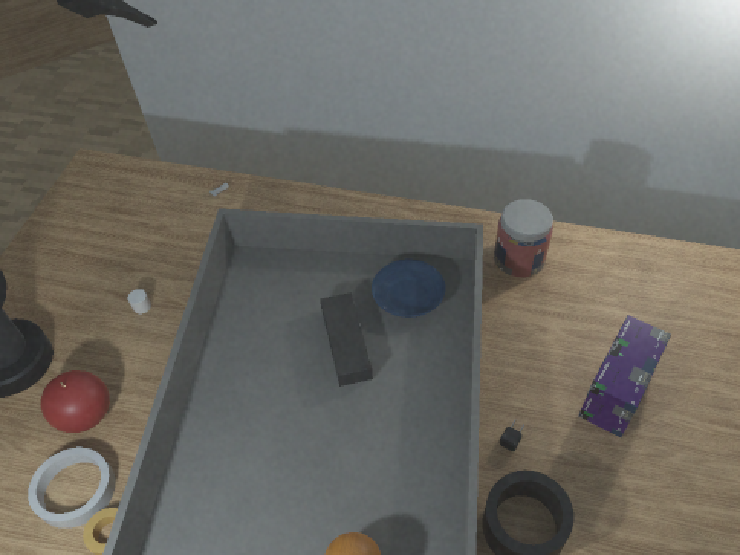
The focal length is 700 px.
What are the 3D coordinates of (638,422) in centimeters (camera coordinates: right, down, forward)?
(35.7, 19.3, 90.4)

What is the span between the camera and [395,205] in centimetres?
117.5

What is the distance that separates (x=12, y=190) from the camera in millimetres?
2490

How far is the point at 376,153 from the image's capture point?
142.3 cm

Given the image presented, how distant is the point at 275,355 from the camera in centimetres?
99.5

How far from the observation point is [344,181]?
1.51 metres

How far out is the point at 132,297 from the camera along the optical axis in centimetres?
104.3

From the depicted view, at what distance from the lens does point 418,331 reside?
3.313 feet

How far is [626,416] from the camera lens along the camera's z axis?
85.2 centimetres

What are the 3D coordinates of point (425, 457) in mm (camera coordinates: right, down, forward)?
(72, 231, 885)

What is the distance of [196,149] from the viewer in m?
1.55

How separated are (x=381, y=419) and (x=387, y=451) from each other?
0.154ft

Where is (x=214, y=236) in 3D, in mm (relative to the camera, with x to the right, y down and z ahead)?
(-226, -60, 1046)

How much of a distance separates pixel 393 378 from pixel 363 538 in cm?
25.1
